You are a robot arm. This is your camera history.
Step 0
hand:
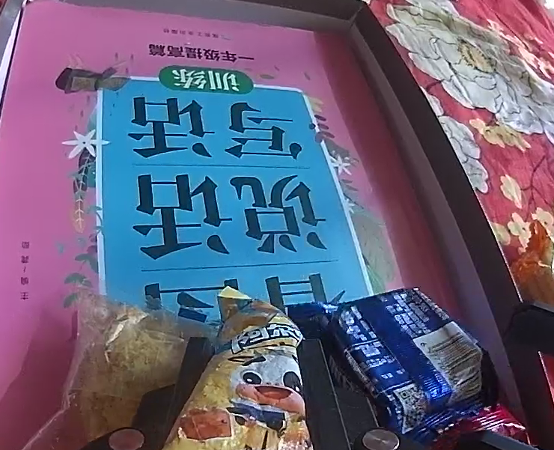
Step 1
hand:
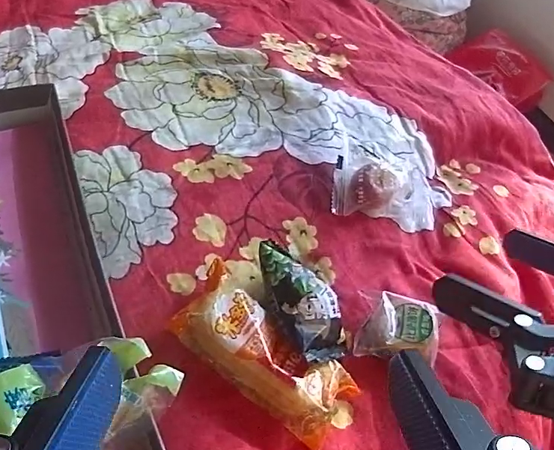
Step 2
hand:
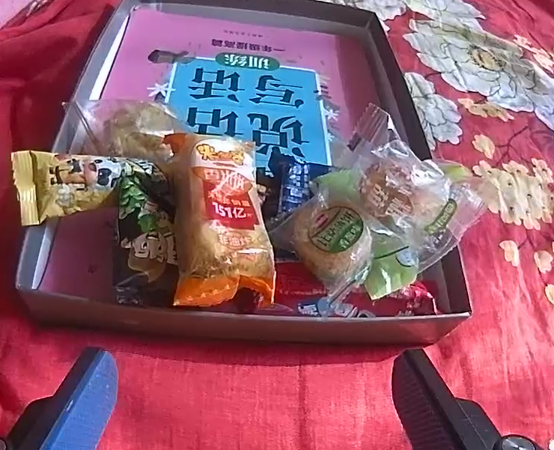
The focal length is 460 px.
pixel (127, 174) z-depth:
0.22 meters
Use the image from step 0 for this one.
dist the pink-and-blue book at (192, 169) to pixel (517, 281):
0.18 meters
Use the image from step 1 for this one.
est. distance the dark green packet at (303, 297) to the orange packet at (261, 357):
0.04 meters
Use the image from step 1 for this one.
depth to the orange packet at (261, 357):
0.21 meters
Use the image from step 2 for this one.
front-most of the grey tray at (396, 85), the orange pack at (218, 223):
the orange pack
